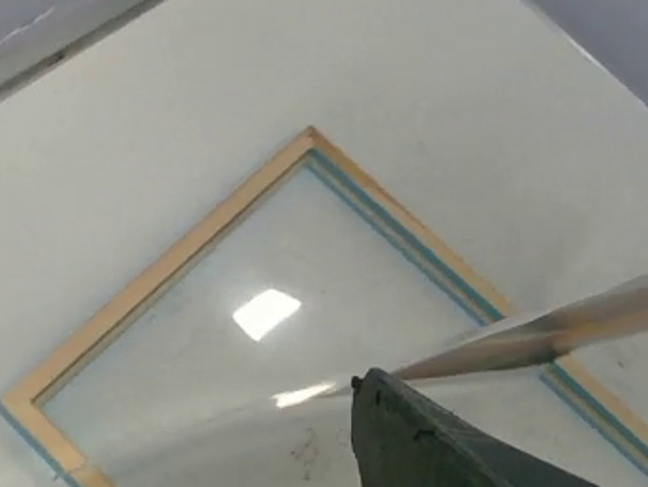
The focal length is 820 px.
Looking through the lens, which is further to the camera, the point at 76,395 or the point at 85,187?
the point at 85,187

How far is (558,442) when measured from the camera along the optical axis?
652mm

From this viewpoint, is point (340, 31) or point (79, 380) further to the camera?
point (340, 31)

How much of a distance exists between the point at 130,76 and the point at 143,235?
0.147 m

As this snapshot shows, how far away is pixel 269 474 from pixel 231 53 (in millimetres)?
360

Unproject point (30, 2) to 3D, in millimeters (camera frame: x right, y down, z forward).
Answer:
(-232, -192, 623)

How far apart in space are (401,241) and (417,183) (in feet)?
0.219

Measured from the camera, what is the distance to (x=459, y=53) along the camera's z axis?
808 millimetres

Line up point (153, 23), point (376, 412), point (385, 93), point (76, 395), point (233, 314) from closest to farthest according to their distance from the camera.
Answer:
point (376, 412) < point (76, 395) < point (233, 314) < point (153, 23) < point (385, 93)

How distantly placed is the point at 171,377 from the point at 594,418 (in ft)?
1.097

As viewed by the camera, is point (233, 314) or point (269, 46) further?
point (269, 46)

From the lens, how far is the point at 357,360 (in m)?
0.618

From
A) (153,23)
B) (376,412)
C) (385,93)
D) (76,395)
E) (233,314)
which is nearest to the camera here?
(376,412)

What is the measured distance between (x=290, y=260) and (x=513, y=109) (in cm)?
29.0

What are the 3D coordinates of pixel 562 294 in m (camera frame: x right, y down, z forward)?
(0.192, 0.043, 0.721)

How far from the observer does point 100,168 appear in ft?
1.995

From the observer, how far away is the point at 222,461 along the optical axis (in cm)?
54.2

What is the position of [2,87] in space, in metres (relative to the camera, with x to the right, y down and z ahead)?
(-0.252, -0.124, 0.613)

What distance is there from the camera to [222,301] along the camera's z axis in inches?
23.49

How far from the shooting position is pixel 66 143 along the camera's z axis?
60.6 cm

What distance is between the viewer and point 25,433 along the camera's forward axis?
1.623ft

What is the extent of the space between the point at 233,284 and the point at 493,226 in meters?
0.242

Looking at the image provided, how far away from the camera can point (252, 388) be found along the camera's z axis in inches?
22.62
